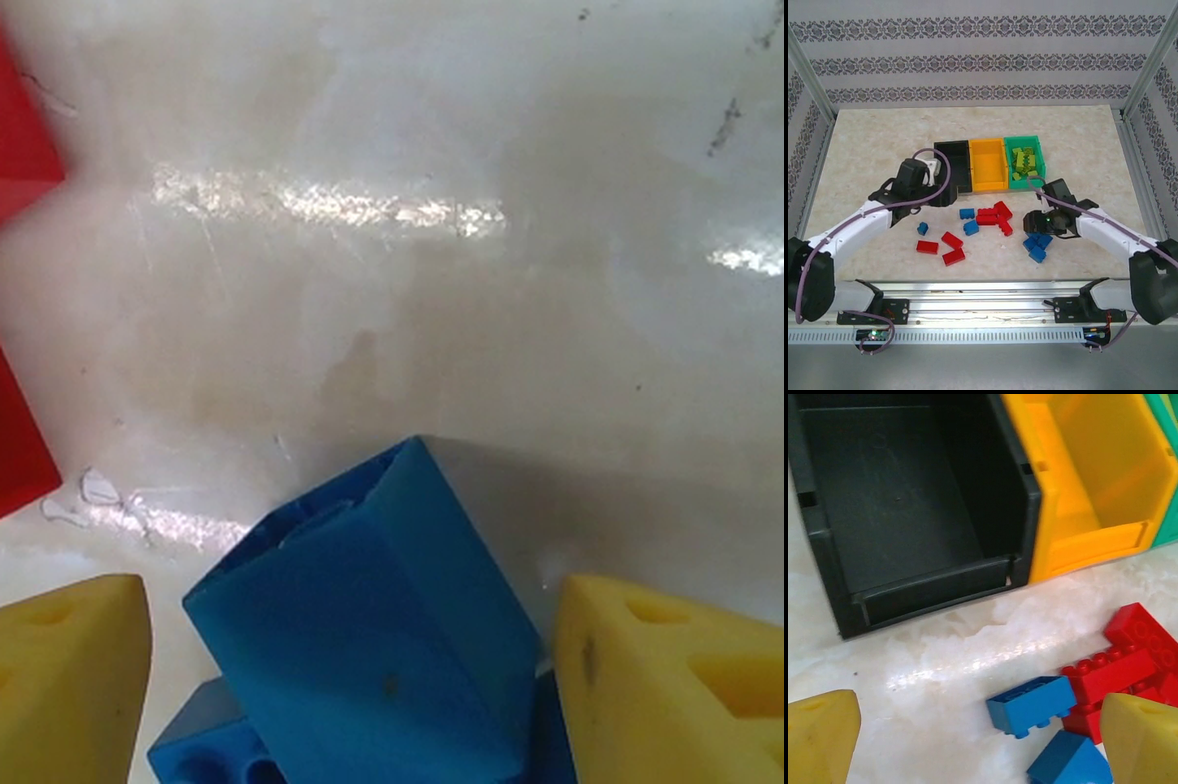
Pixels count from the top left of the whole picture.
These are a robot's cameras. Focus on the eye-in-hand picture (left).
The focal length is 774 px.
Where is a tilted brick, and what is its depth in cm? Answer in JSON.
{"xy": [367, 628], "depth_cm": 9.7}
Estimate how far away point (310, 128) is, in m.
0.123
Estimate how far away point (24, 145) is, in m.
0.125
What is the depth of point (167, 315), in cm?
13.5
